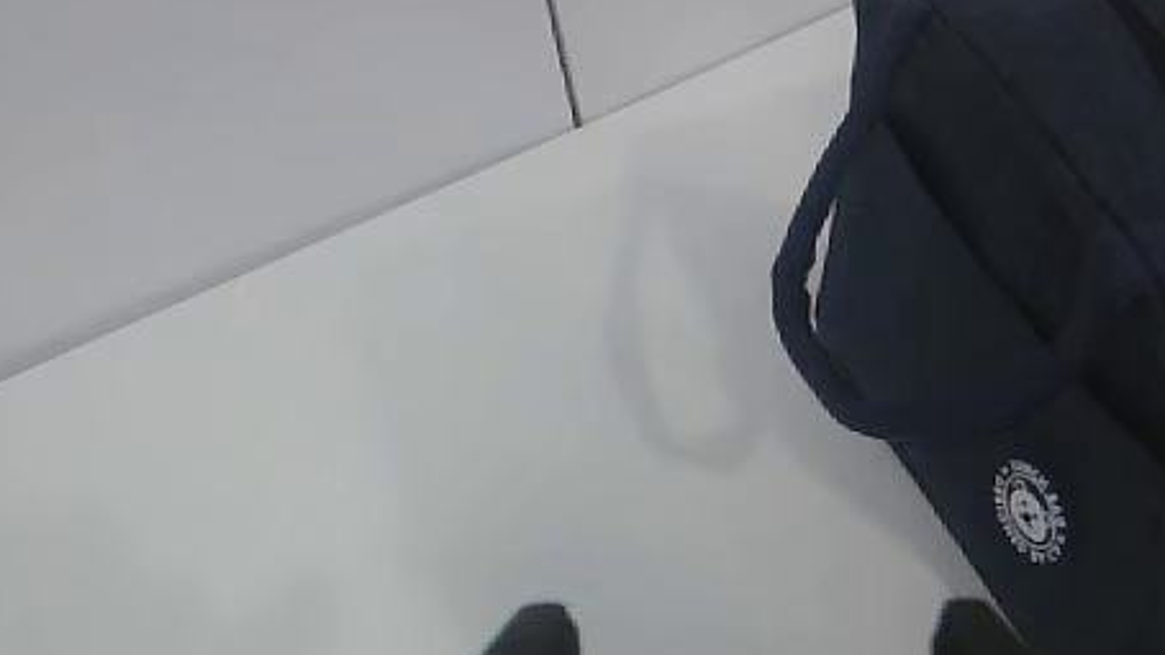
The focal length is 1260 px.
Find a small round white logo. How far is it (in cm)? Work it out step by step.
Pixel: (1035, 507)
Endpoints: (1006, 462), (1055, 561)
Apparent span = sqrt((1055 - 1006)^2 + (561 - 462)^2) = 110 px
Physical span: about 3.2 cm
Depth = focal length * physical span / apparent span = 1260 * 3.2 / 110 = 36.7 cm
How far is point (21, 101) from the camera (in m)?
0.46
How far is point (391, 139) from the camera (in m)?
0.56
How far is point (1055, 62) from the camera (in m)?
0.33
